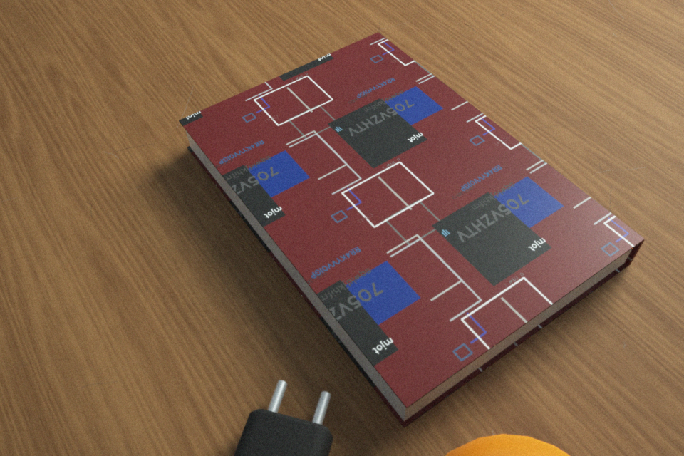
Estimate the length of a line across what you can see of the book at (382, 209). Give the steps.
True size ≈ 13.9 cm
Edge pixels: (290, 281), (494, 122)
Size in the image = √((494 - 290)² + (281 - 122)²) = 259 px
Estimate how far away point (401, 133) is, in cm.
33.0
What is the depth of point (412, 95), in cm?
35.0
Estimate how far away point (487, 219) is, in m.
0.29
